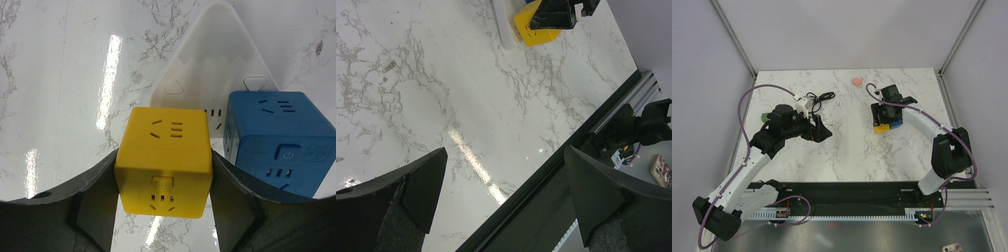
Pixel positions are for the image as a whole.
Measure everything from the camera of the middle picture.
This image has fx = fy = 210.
From where the picture was taken, the spot at pixel (628,13) is about 64.5 centimetres away.
The estimated depth of the black base rail seen at (556,194) from the camera is 43.6 centimetres.
The black base rail seen at (556,194) lies at a distance from the spot at pixel (388,118) of about 34.8 centimetres.
From the lens, the spot at pixel (364,70) is about 29.6 centimetres away.
The distance from the camera to the spot at pixel (576,176) is 12.3 centimetres.
The z-distance from the camera to the spot at pixel (458,89) is 36.1 centimetres.
The camera is separated from the spot at pixel (388,118) by 30.4 centimetres.
The z-distance from the camera to the spot at pixel (353,224) is 6.1 centimetres.
